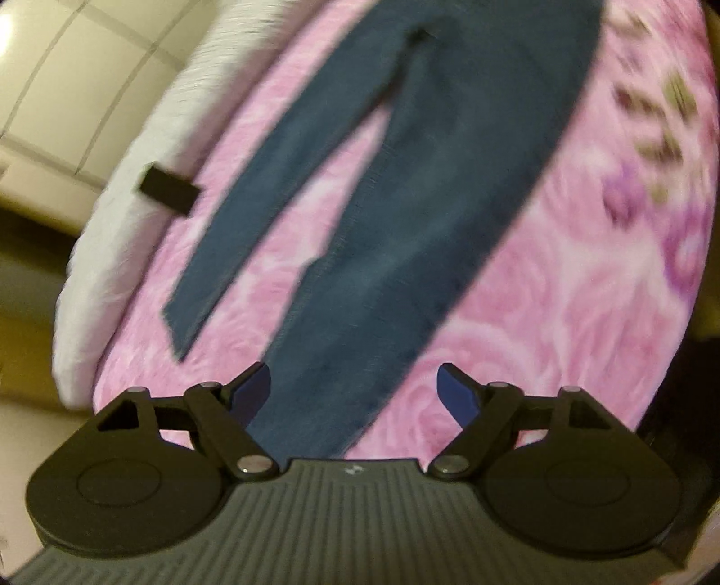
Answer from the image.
What distance separates the pink bedspread @ <563, 279> from the camera?
Answer: 8.7 inches.
Give me the range from the camera to the point at <562, 218>.
Answer: 9.1 inches.
In three-dimensional space, how far apart are the jeans @ <405, 216> and the point at <324, 442>?
Answer: 9.0 inches.
Is the jeans @ <405, 216> farther from the camera than the point at <291, 148>, or is it the other way around?
Answer: The point at <291, 148>.
how far away is the point at <286, 285> from the camera in this shot
Answer: 15.3 inches.
Estimate depth: the point at <612, 98>.
Answer: 8.6 inches.
how far between the pink bedspread @ <563, 279> and the point at <612, 98>
Answer: 8.2 inches.
